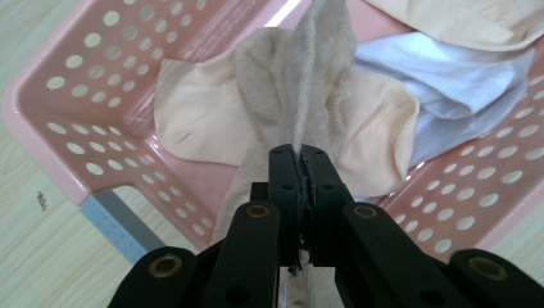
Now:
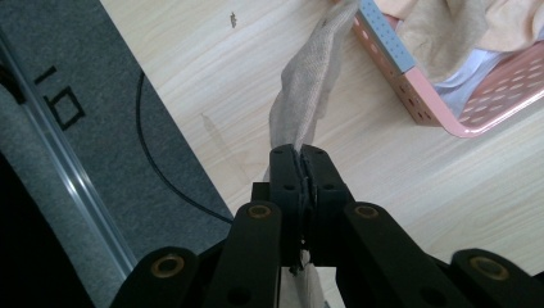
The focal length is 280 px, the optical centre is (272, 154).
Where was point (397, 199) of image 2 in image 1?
out of view
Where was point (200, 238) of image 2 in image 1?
out of view
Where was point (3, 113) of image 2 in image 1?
out of view
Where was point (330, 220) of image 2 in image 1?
on the gripper
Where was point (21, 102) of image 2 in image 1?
out of view
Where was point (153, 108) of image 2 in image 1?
hidden
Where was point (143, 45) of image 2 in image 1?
out of view
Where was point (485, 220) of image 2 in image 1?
out of view
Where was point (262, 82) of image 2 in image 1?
[94, 272]
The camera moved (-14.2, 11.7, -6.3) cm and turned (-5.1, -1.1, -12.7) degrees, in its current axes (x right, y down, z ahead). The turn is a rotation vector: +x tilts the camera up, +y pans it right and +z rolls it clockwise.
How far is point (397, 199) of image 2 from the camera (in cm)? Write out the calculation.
In image 1: out of view, so can't triangulate
Estimated depth ≈ 28.7 cm
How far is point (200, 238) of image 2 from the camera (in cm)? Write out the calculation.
In image 1: out of view, so can't triangulate
Estimated depth ≈ 100.3 cm
